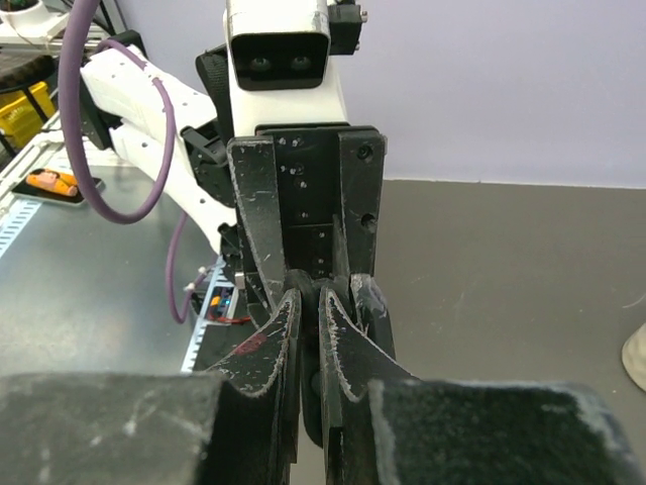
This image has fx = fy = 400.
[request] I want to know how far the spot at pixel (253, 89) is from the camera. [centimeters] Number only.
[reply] 19
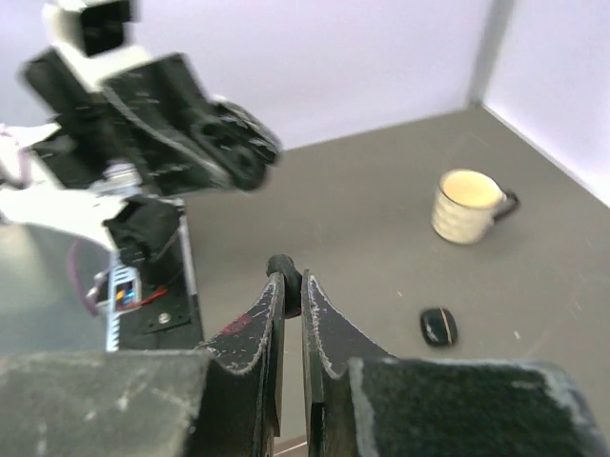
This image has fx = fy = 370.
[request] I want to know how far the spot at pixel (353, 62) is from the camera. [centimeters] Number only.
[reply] 77
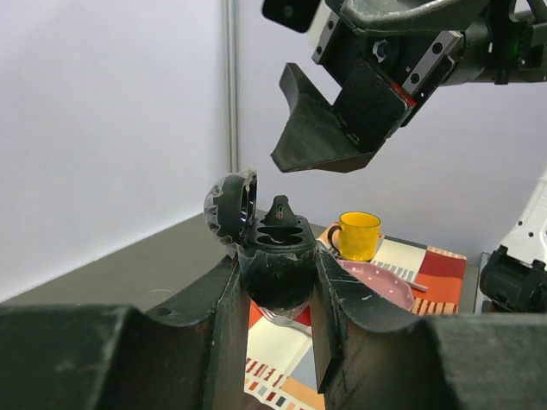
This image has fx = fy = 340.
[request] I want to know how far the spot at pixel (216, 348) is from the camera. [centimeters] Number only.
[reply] 6
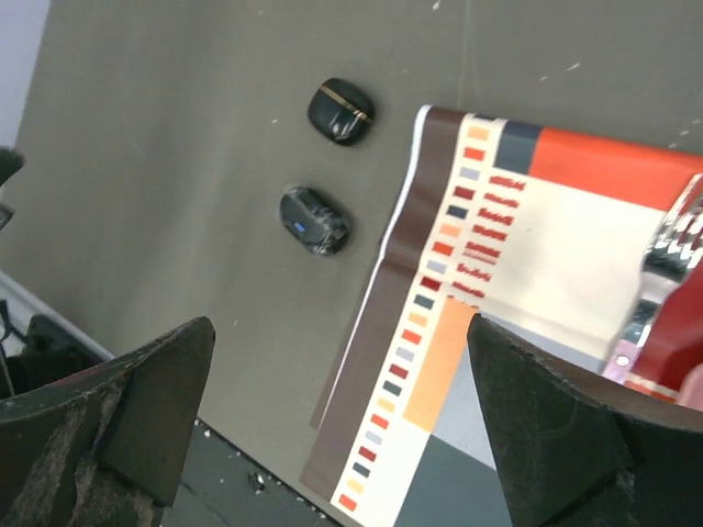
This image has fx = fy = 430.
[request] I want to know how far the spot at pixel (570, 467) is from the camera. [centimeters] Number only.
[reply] 8
